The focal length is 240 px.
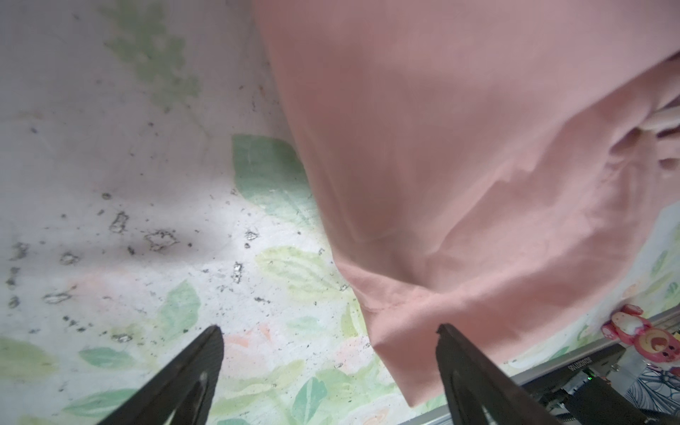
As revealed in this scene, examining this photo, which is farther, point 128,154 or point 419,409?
point 419,409

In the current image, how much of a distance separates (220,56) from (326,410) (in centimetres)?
23.8

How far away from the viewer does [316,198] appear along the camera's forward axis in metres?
0.117

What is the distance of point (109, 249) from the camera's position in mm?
101

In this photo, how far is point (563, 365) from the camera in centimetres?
32.3

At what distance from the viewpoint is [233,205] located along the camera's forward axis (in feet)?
0.358

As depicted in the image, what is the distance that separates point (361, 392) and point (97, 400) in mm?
176

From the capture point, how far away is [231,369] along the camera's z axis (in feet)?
0.485

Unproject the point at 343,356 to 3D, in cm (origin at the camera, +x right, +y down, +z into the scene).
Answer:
(0.8, 10.4, 17.5)

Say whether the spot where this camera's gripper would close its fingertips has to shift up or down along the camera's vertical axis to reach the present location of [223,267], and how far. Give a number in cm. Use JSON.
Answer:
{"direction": "up", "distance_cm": 2.2}

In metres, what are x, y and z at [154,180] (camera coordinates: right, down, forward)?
(-0.071, -0.009, 0.096)

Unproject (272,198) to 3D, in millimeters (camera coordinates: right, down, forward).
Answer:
(-28, -3, 113)

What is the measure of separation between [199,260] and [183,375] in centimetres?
5.2

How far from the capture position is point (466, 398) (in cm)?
8.1

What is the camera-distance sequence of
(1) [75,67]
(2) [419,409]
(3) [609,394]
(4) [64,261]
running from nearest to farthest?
(1) [75,67] → (4) [64,261] → (2) [419,409] → (3) [609,394]

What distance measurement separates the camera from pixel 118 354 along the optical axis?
0.121 meters

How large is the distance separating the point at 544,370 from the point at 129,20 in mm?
492

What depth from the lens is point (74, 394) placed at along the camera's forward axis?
12.2 centimetres

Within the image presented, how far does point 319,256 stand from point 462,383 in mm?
80

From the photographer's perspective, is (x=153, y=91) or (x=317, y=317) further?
(x=317, y=317)

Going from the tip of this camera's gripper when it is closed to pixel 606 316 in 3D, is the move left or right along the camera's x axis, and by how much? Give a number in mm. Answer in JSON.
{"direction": "right", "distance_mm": 350}

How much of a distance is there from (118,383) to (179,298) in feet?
0.196

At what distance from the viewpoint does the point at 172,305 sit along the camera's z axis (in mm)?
119

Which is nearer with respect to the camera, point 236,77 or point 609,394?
point 236,77

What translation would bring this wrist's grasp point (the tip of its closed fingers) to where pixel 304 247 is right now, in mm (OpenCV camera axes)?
(-14, -30, 35)

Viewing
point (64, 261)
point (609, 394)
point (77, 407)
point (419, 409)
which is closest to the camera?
point (64, 261)

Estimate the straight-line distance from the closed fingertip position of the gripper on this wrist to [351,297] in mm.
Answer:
62
